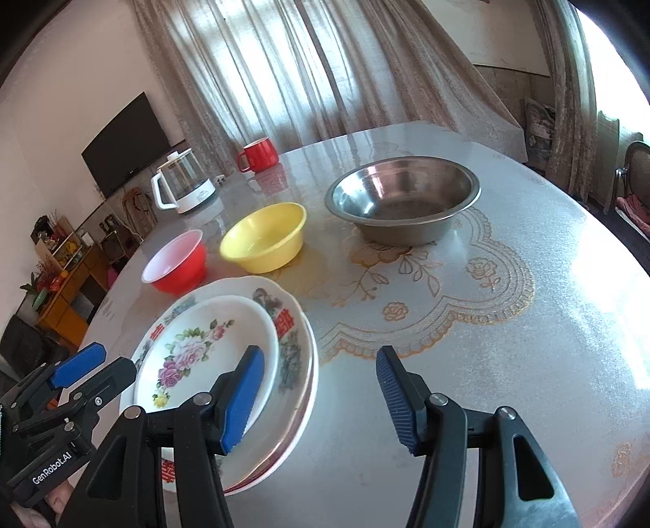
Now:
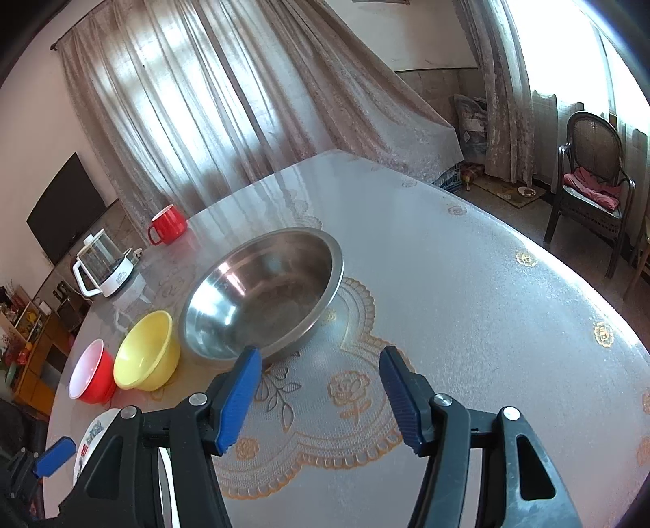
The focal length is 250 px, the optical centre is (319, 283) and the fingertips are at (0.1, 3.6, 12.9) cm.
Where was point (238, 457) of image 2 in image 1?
[386, 319]
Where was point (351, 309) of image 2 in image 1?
[472, 222]
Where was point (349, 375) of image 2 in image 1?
[481, 260]
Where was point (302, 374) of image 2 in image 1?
[442, 256]
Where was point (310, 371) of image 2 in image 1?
[448, 255]
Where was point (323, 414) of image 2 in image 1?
[466, 284]
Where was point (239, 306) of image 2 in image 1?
[375, 204]
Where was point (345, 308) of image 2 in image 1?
[467, 221]
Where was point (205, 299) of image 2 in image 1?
[351, 188]
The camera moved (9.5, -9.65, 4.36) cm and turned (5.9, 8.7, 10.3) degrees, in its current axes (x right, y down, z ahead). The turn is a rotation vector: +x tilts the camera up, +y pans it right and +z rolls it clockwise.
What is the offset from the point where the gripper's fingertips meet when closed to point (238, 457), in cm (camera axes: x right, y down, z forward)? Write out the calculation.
Same point in image 1: (386, 319)
Lens distortion: too large to triangulate
Depth ~ 15.6 cm
Right of the camera ~ -6.4 cm
Down from the camera ~ 13.9 cm
From the fingertips = (right, down, depth) - fingertips = (-6.4, 13.9, 15.6) - (0.1, 3.6, 12.9) = (-6.5, 10.3, 2.7) cm
Between the fingers? no
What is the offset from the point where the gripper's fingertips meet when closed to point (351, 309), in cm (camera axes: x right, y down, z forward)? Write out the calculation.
Same point in image 1: (472, 222)
Lens distortion: too large to triangulate
Depth ~ 23.2 cm
Right of the camera = (x - centre x) * depth / focal length = (351 - 319) * 23.2 / 250 = 3.0 cm
Down from the camera = (y - centre y) * depth / focal length = (309 - 283) * 23.2 / 250 = 2.4 cm
From the fingertips = (right, down, depth) - fingertips = (3.0, 2.4, 23.2) - (0.1, 3.6, 12.9) = (2.9, -1.2, 10.3) cm
Between the fingers? no
